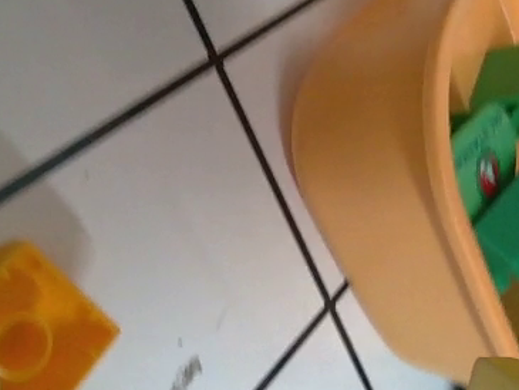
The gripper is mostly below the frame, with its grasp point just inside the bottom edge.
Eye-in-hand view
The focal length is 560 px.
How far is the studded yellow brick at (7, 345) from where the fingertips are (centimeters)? 5
